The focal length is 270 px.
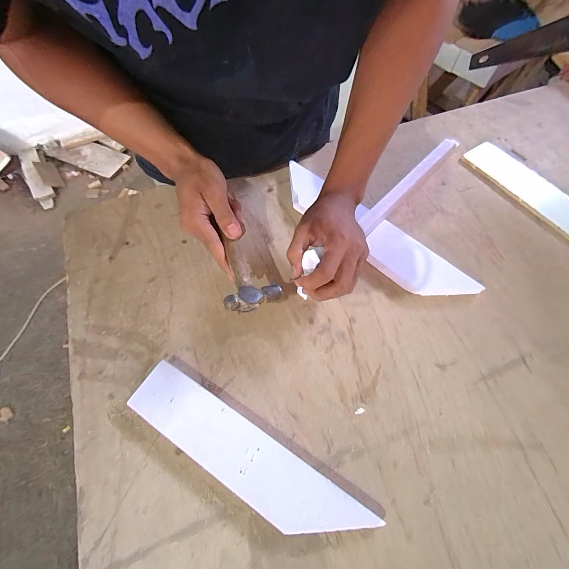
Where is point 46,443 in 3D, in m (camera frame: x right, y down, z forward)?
(-0.839, 0.560, 0.969)

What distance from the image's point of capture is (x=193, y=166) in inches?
13.27

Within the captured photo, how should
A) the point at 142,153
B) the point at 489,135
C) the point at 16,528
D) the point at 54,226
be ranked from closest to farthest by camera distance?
the point at 142,153
the point at 489,135
the point at 16,528
the point at 54,226

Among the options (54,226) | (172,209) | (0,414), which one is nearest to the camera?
(172,209)

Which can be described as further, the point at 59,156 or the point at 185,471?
the point at 59,156

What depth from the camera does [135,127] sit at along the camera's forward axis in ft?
1.095

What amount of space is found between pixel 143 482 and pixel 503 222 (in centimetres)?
63.3

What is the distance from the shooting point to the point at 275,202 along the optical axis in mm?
479

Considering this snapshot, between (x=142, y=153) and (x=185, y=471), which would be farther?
(x=142, y=153)

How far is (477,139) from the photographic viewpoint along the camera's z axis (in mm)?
555

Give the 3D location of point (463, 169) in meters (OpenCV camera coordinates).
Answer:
(0.335, -0.215, 0.515)

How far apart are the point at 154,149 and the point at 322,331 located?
0.319 metres

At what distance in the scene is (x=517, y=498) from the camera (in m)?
0.299

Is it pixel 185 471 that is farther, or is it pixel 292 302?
pixel 292 302

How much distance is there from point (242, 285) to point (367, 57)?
29.3 cm

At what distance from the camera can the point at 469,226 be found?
456mm

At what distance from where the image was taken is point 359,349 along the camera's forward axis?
368 millimetres

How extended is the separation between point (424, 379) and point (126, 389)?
1.235 ft

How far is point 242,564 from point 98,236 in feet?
1.548

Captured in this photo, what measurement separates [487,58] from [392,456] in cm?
92.9

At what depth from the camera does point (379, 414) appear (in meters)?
0.333

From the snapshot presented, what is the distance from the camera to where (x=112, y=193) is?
146.9 cm

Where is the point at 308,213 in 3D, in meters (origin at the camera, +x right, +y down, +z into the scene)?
(0.030, -0.087, 0.339)
